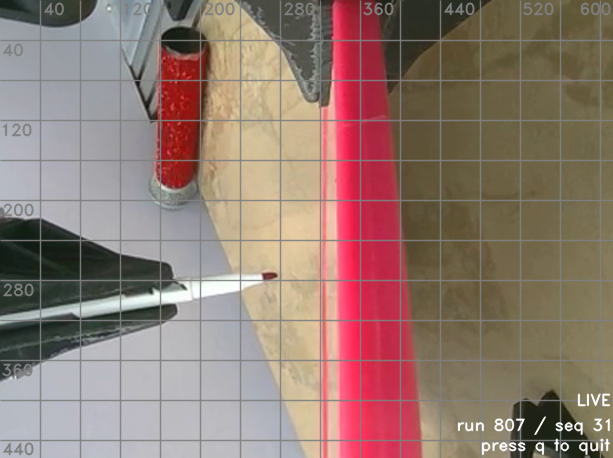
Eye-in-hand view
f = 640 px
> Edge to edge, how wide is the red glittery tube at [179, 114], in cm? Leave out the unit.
3.9
